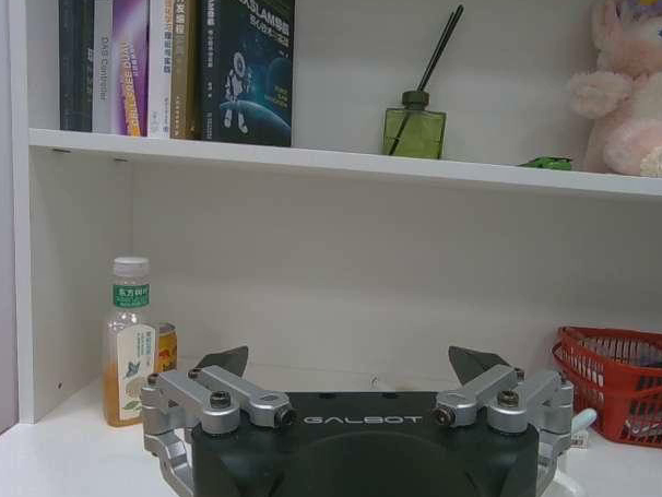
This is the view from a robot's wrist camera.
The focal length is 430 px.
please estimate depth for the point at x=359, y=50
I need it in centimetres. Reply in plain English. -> I'd estimate 67 cm.
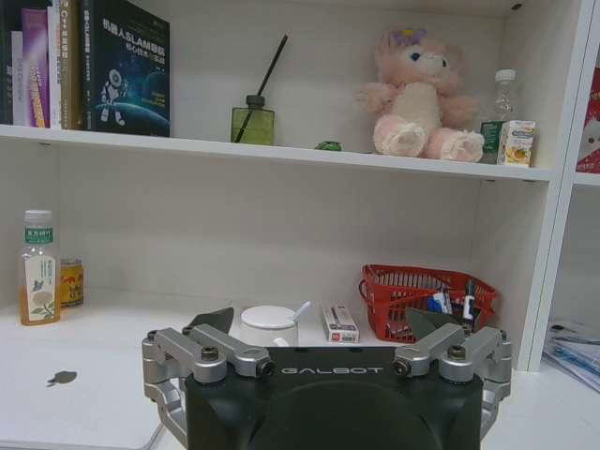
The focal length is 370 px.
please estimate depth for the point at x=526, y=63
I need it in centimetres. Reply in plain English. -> I'd estimate 68 cm.
